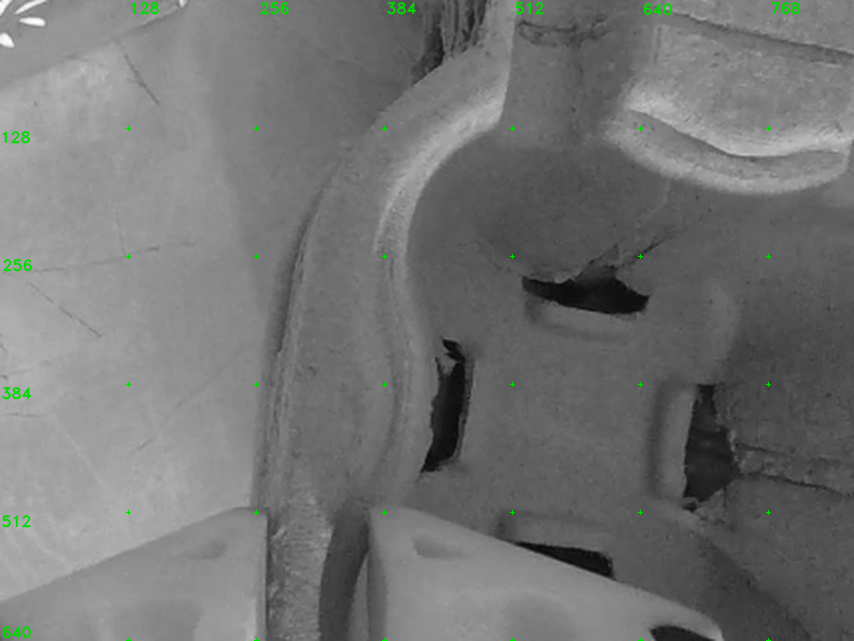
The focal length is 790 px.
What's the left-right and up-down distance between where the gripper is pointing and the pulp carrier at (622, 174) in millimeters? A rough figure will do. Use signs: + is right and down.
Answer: [42, -34]
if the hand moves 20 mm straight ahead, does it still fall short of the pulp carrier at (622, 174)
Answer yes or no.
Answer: yes
